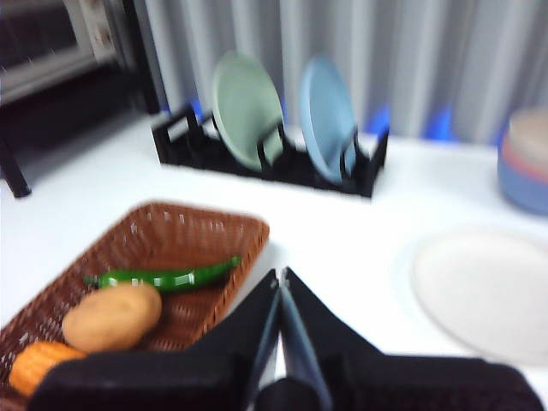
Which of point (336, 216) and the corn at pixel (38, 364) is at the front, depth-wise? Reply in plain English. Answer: Point (336, 216) and the corn at pixel (38, 364) differ in depth, and the closer of them is the corn at pixel (38, 364).
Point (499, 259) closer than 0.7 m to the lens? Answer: yes
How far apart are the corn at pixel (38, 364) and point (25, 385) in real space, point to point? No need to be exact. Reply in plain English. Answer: As the crow flies, the corn at pixel (38, 364) to point (25, 385) is 0.02 m.
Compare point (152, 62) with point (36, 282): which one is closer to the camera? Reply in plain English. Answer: Looking at point (152, 62) and point (36, 282), the camera sits closer to point (36, 282).
